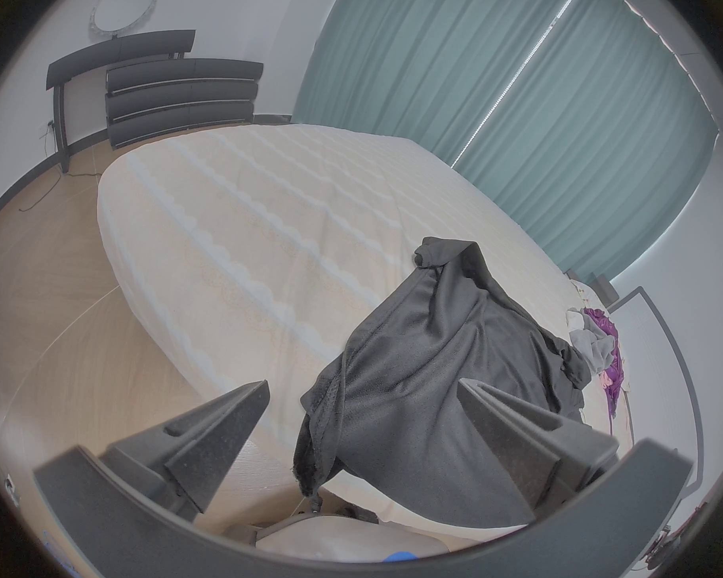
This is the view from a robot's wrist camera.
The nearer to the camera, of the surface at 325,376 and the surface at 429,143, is the surface at 325,376.
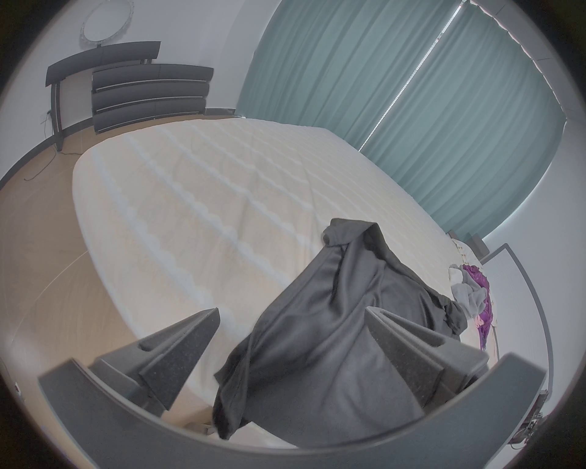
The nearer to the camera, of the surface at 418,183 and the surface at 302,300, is the surface at 302,300.
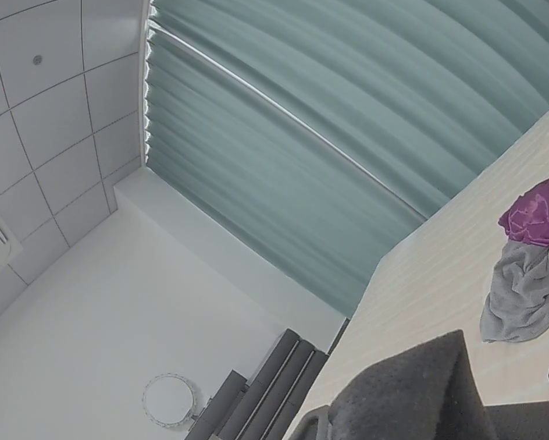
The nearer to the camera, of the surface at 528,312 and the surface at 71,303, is the surface at 528,312.
